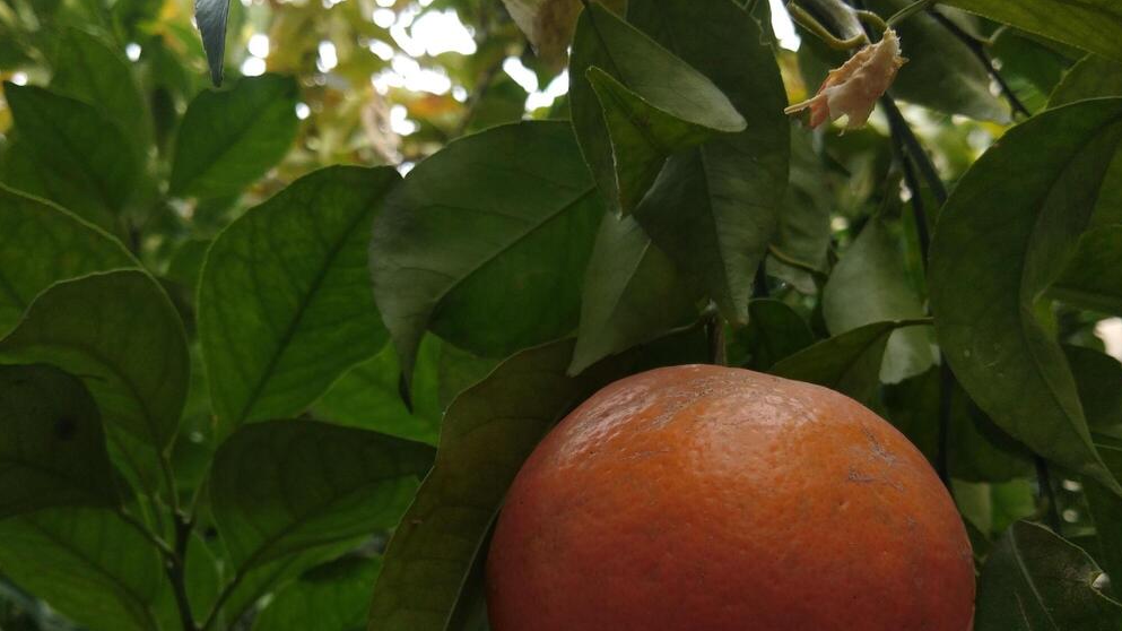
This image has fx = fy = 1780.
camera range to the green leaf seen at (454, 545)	27.0 cm.
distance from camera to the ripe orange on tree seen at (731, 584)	24.3 cm.
